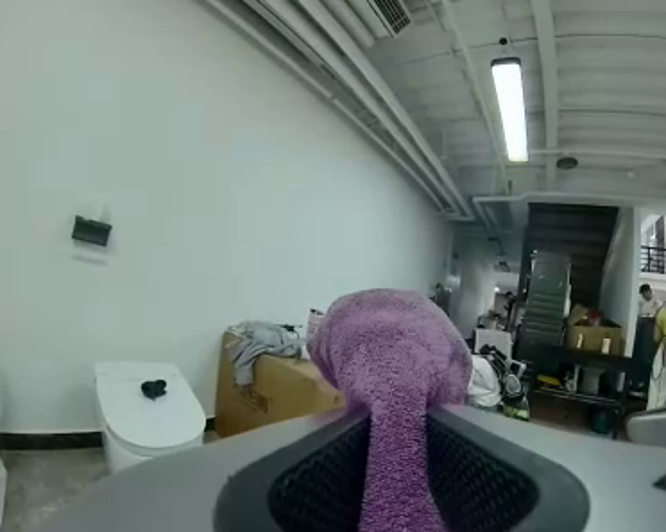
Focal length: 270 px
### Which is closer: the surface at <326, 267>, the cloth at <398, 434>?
The cloth at <398, 434>

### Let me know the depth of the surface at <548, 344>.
2.43 meters

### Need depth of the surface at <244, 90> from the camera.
1.55 meters

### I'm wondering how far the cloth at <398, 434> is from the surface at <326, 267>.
2.13 meters

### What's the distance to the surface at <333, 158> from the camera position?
2.17 meters

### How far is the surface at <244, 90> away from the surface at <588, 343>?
3.73 meters

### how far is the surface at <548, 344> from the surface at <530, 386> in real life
0.59 meters

